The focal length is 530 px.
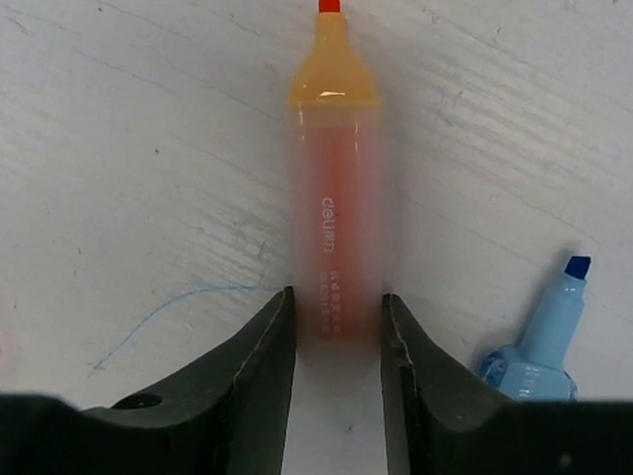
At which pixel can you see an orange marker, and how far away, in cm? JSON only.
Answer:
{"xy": [331, 185], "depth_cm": 12.9}

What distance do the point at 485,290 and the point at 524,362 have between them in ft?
0.072

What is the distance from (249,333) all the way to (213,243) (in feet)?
0.148

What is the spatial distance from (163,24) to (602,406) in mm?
135

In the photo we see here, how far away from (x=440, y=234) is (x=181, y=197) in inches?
2.79

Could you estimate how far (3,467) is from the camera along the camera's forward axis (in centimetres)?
3.3

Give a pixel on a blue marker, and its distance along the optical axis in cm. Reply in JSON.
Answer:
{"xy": [544, 340], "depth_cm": 13.7}

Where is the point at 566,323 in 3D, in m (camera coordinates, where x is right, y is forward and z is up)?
(0.067, 0.136, -0.023)

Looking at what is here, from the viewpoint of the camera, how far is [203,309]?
15.4 cm

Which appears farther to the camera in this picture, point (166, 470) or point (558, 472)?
point (166, 470)

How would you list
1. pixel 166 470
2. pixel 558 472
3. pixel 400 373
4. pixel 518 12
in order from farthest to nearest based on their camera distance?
pixel 518 12 → pixel 400 373 → pixel 166 470 → pixel 558 472

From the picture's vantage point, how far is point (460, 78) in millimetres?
132

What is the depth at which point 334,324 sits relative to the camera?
13.8 cm

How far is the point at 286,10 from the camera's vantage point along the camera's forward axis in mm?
132

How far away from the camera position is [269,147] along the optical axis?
5.55 inches

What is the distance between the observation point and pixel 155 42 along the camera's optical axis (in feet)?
0.450

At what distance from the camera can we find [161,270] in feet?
0.500

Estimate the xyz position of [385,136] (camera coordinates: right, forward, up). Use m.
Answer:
(0.018, 0.137, 0.026)

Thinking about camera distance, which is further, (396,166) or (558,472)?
(396,166)
